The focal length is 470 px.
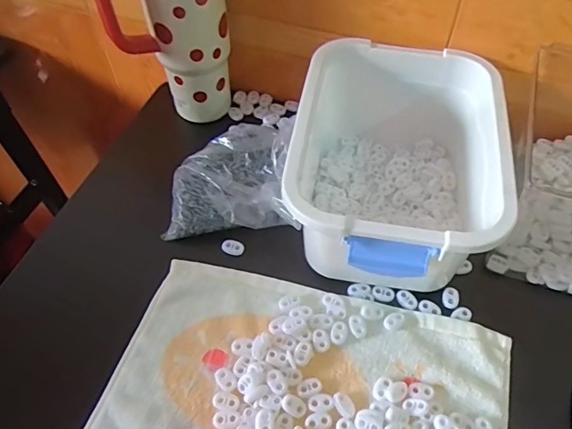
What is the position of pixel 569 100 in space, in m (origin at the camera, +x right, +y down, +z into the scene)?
(0.309, -0.123, 0.498)

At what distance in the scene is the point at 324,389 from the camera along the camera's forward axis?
393mm

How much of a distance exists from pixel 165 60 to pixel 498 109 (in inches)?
14.22

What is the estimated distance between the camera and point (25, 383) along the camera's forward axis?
1.642 ft

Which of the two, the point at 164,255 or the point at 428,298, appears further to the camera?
the point at 164,255

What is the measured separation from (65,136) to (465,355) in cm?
81.4

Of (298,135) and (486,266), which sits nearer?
(298,135)

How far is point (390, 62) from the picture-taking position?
50.9 cm

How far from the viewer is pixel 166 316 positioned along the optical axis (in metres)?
0.443

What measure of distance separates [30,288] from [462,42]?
1.678 ft

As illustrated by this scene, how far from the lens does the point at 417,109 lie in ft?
1.887

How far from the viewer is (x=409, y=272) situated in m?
0.387

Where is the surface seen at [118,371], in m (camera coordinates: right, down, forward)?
(-0.146, 0.139, 0.411)

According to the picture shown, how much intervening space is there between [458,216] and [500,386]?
0.565 feet

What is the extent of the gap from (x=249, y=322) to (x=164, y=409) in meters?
0.103

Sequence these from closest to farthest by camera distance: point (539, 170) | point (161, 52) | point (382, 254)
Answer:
1. point (382, 254)
2. point (539, 170)
3. point (161, 52)

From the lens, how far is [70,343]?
1.763ft

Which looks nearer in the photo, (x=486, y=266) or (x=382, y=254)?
(x=382, y=254)

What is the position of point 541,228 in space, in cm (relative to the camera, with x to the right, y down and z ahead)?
(26.9, 1.5, 47.4)

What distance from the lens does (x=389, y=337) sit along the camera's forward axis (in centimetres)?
41.9

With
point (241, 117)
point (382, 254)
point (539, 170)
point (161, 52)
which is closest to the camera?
point (382, 254)

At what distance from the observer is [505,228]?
13.85 inches

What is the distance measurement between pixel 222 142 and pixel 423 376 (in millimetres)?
320
